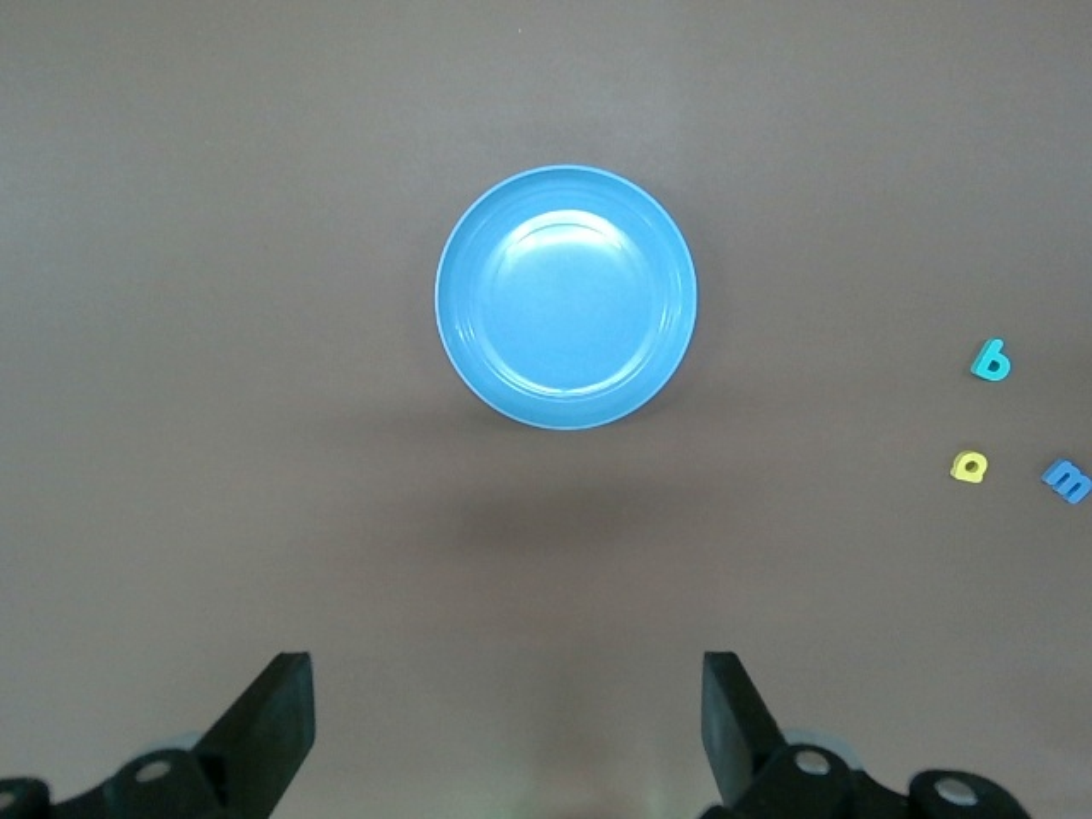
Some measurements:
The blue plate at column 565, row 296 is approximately 19.7 cm in width.
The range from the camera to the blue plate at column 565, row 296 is 51.6 cm.
